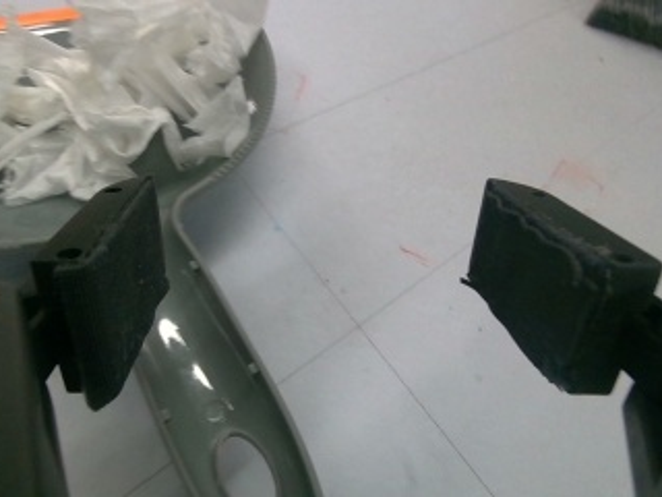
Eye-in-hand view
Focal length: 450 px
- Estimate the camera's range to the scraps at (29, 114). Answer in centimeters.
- 15.9 cm.
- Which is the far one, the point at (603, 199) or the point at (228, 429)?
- The point at (603, 199).
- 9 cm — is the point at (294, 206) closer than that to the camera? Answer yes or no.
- No.
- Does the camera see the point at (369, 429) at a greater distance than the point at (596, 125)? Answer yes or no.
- No.
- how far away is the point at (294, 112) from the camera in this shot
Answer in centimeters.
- 21.1 cm.
